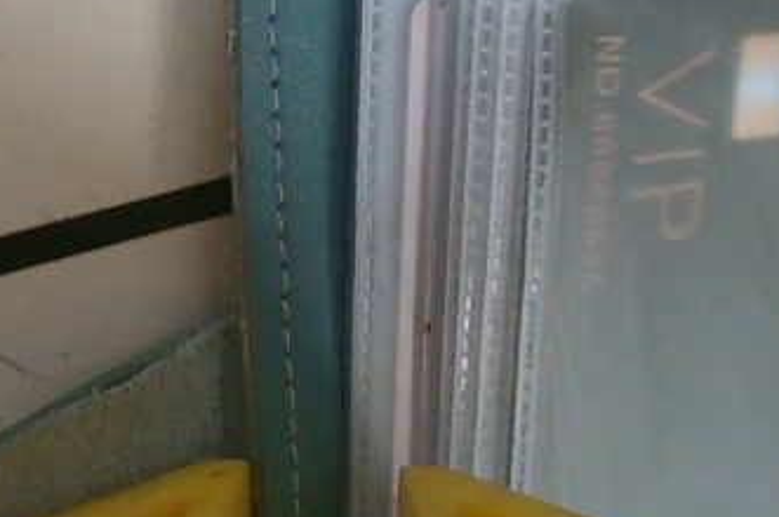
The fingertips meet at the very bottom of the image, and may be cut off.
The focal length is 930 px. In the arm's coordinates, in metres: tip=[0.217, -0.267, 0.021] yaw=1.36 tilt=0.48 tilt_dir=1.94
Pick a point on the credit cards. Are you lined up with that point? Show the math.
Credit cards: at (733, 236)
Spot straight below the gripper: (303, 478)
Error right in the image ~ 0.049 m
Error up in the image ~ 0.024 m
Image right, in the arm's axes = (cos(yaw), sin(yaw)) = (cos(1.36), sin(1.36)) = (0.209, 0.978)
Image up, in the arm's axes = (-sin(yaw), cos(yaw)) = (-0.978, 0.209)
Move = error right * image right + error up * image up = 0.049 * (0.209, 0.978) + 0.024 * (-0.978, 0.209) = (-0.013, 0.053) m
New position = tip + move = (0.217, -0.267) + (-0.013, 0.053) = (0.204, -0.214) m
Distance to move = sqrt((-0.013)**2 + 0.053**2) = 0.055 m
Lined up (within 0.02 m)? 0.055 >= 0.02, so no
